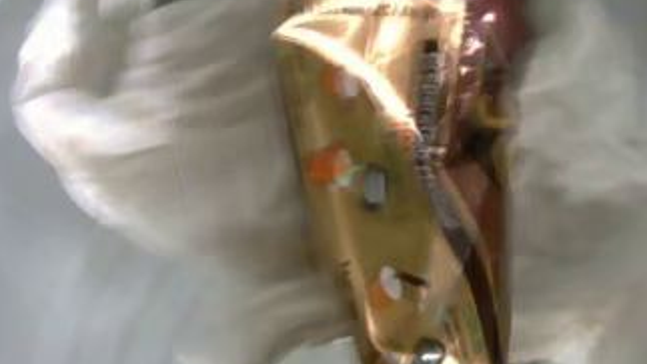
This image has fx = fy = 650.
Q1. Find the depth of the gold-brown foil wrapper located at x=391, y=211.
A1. 0.085 m

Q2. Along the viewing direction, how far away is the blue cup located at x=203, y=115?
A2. I don't see a blue cup.

